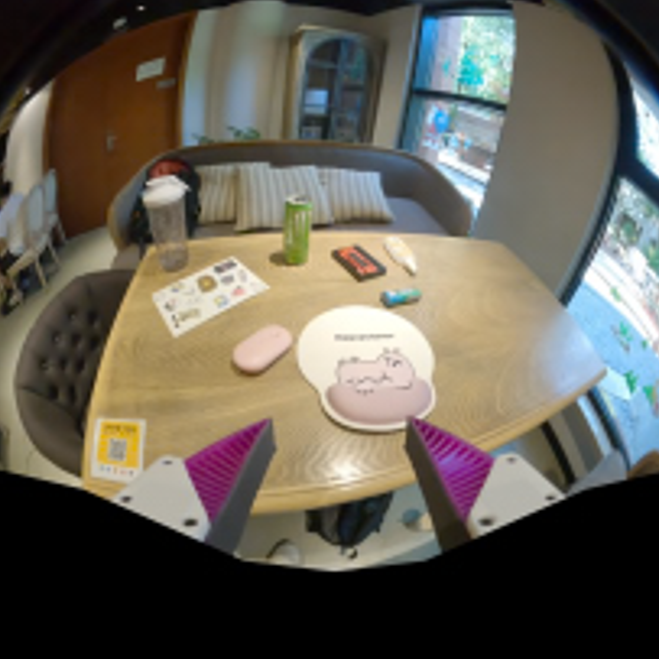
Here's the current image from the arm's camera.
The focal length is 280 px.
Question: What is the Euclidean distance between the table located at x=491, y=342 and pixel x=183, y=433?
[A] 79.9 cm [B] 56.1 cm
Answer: [B] 56.1 cm

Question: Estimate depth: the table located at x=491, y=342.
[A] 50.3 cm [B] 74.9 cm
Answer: [A] 50.3 cm

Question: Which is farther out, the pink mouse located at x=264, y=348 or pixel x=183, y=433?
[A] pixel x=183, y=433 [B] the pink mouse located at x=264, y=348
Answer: [B] the pink mouse located at x=264, y=348

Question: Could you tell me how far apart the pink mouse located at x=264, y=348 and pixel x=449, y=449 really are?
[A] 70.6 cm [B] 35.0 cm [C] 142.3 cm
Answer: [B] 35.0 cm

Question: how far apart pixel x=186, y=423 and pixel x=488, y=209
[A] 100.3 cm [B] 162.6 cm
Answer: [B] 162.6 cm

